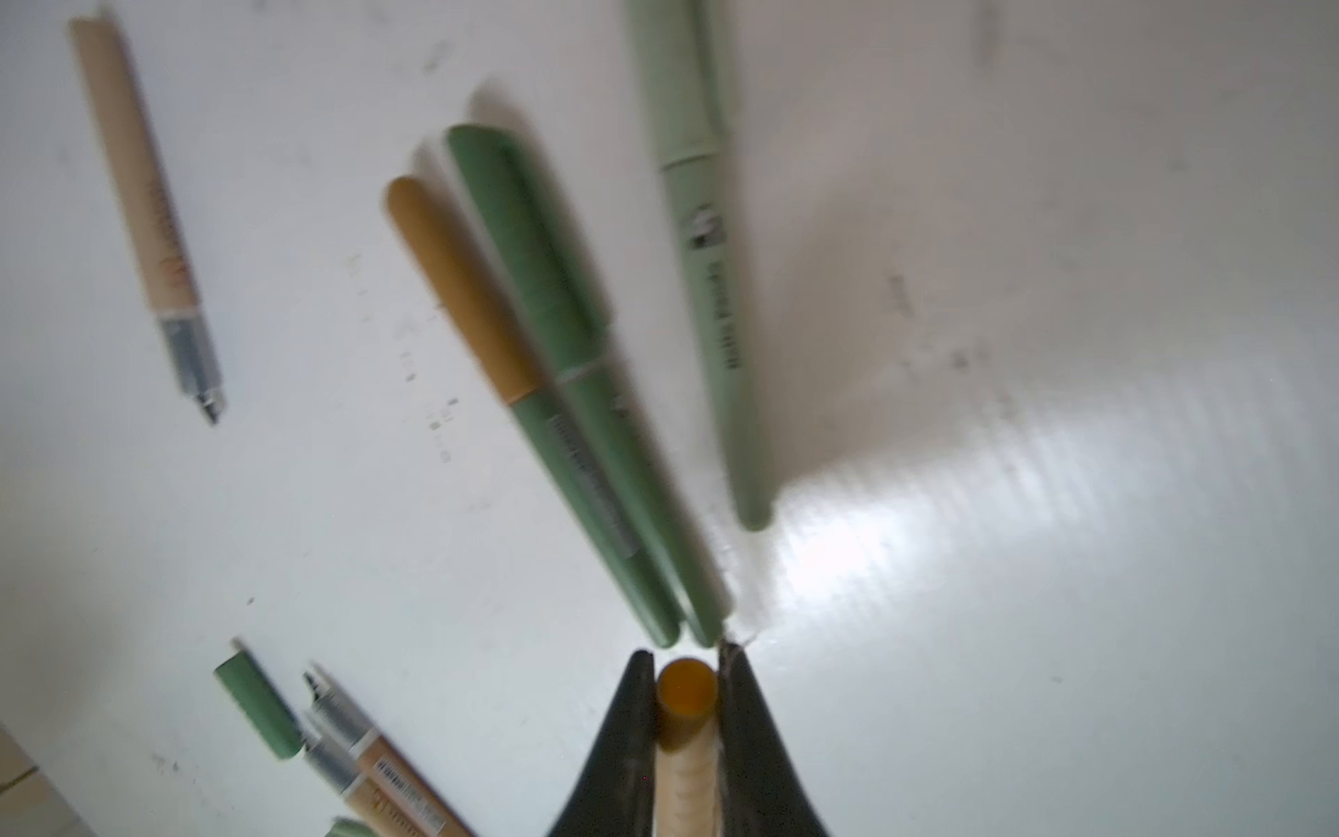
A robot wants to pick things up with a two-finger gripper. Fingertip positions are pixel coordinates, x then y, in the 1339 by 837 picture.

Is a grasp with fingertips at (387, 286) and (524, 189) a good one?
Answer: No

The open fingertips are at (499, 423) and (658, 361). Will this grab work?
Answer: Yes

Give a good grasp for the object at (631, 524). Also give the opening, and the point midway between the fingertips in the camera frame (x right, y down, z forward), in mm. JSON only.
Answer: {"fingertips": [[521, 454], [665, 373]], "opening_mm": 54, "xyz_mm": [-27, 3, 126]}

